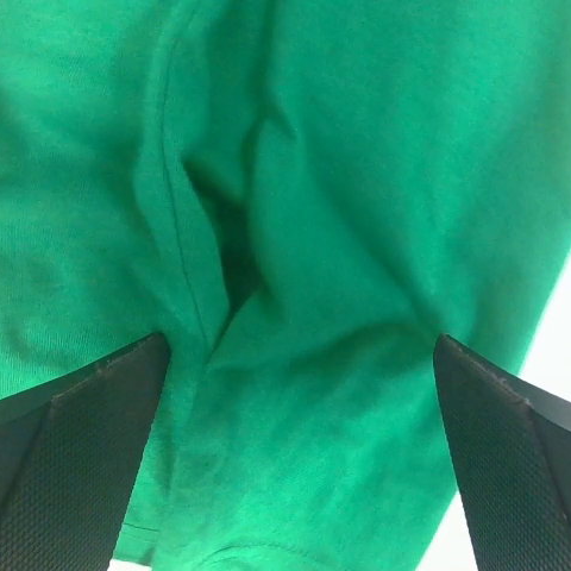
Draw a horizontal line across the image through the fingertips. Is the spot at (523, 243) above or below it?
In the image, the spot at (523, 243) is above the fingertips.
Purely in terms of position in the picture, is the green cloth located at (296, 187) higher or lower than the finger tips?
In the picture, the green cloth located at (296, 187) appears higher than the finger tips.
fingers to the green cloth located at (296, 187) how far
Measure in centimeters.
That's about 5.0cm.
